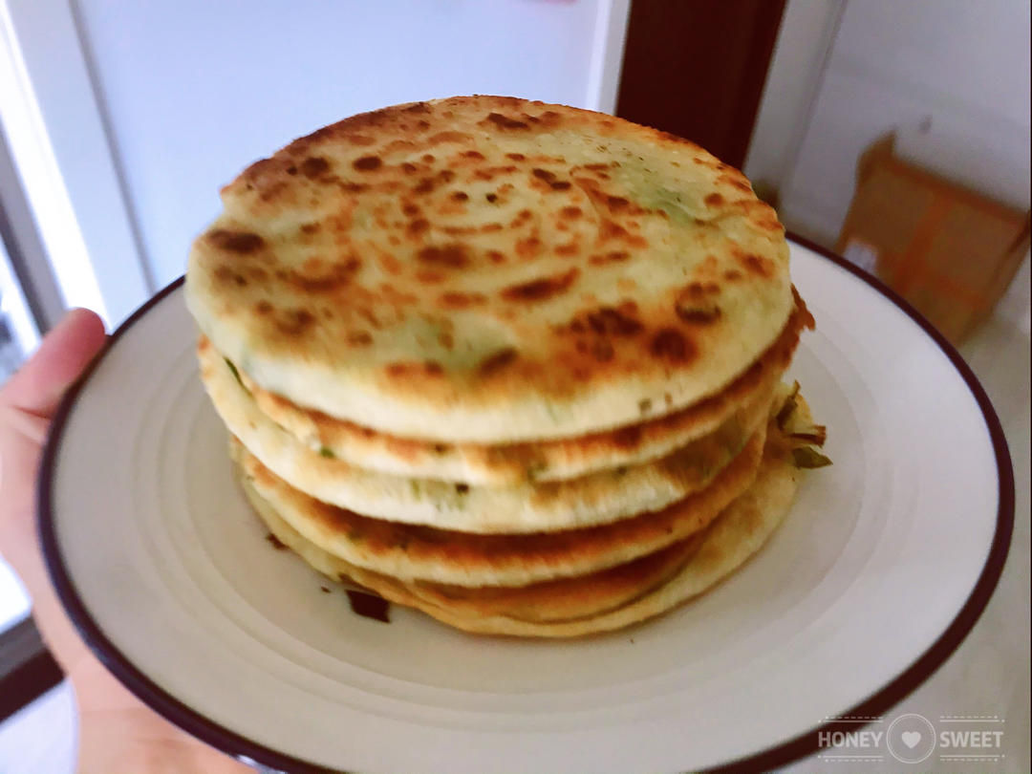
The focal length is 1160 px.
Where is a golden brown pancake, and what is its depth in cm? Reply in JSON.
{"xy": [491, 273], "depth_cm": 27.0}
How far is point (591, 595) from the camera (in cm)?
27.1
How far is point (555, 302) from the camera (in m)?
0.26
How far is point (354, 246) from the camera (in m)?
0.28
